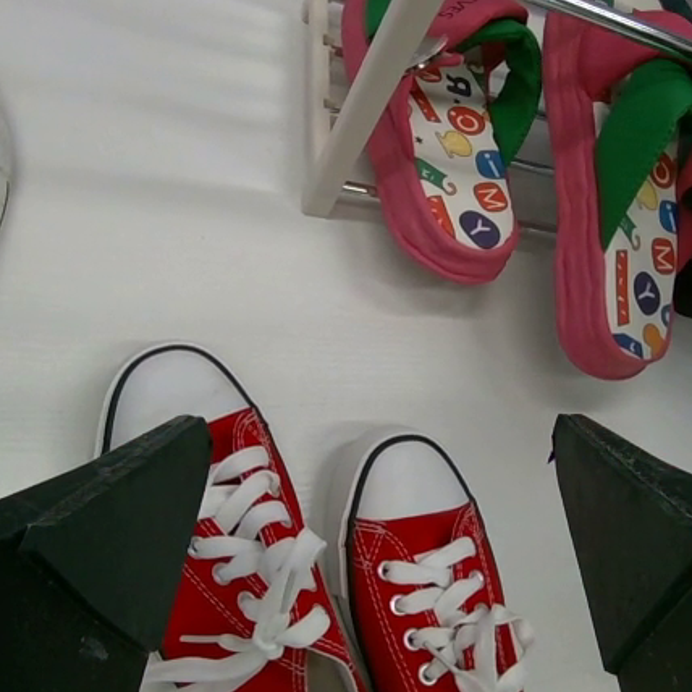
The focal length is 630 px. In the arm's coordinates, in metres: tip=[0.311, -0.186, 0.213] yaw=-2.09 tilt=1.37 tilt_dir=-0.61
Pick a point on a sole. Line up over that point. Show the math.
Sole: pixel (0, 151)
Spot straight below the gripper: (257, 535)
Error right in the image ≈ -0.145 m
Error up in the image ≈ 0.189 m
Image right, in the arm's axes = (cos(yaw), sin(yaw)) = (cos(-2.09), sin(-2.09)) = (-0.496, -0.868)
Image up, in the arm's axes = (-sin(yaw), cos(yaw)) = (0.868, -0.496)
Move = error right * image right + error up * image up = -0.145 * (-0.496, -0.868) + 0.189 * (0.868, -0.496) = (0.236, 0.032) m
Goal = tip + move = (0.311, -0.186) + (0.236, 0.032) = (0.547, -0.154) m
Length of the move = sqrt(0.236^2 + 0.032^2) = 0.238 m
Already lined up (within 0.02 m)? 0.238 >= 0.02, so no
